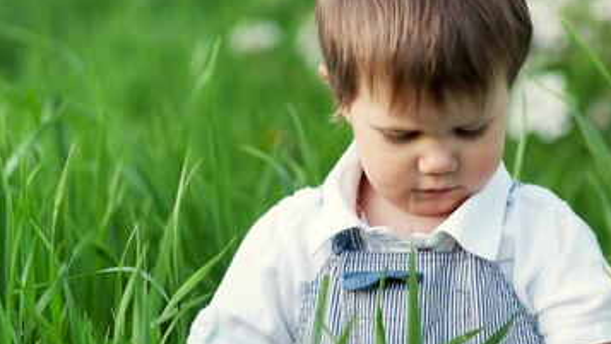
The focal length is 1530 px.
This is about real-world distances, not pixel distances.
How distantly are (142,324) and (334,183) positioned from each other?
342 millimetres

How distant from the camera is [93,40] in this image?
572 cm

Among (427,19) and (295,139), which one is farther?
(295,139)

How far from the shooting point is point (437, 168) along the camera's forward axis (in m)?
1.81

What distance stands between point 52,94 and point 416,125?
1306mm

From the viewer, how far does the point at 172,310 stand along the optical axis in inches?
78.6

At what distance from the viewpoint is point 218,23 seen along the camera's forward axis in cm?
627

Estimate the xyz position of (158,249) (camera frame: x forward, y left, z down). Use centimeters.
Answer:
(237, 23, 12)

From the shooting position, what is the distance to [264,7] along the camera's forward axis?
611 centimetres

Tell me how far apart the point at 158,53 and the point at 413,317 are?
3.91m

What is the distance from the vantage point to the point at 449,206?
1888 millimetres

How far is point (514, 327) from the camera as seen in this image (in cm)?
185

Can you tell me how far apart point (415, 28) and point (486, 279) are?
0.33 meters

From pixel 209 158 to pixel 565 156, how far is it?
1.63 m

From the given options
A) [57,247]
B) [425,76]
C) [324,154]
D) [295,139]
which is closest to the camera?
[425,76]

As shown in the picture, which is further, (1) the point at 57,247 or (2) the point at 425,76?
(1) the point at 57,247

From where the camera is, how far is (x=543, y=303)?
1.85m

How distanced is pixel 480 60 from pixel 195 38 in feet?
13.2

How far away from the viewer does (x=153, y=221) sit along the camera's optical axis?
2500mm

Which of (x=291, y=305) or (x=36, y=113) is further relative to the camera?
(x=36, y=113)

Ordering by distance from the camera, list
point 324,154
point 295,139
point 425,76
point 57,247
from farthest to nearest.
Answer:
point 295,139 > point 324,154 > point 57,247 > point 425,76

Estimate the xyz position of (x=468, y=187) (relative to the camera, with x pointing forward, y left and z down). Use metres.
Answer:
(1.86, -0.20, 0.02)

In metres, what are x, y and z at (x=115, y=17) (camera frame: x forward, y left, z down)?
(6.50, 0.81, -0.66)
